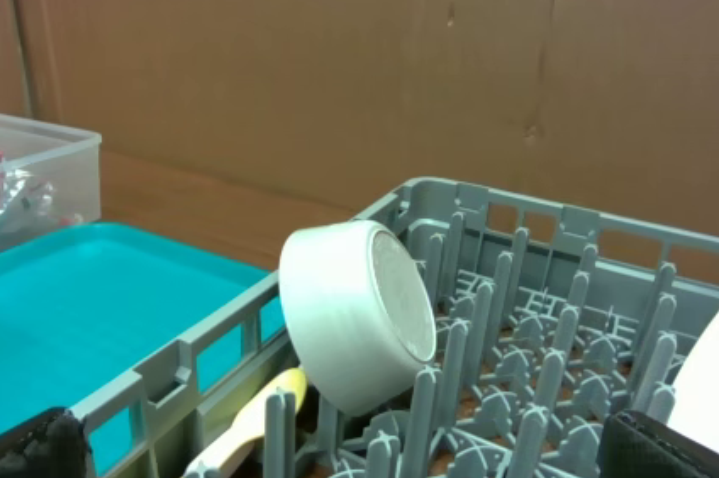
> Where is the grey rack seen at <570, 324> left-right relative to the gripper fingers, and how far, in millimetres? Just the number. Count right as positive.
164
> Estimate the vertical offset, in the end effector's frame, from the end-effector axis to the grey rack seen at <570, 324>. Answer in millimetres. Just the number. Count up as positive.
-151
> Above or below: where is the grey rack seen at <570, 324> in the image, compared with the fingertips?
above
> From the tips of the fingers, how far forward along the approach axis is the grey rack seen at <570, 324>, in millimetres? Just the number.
264
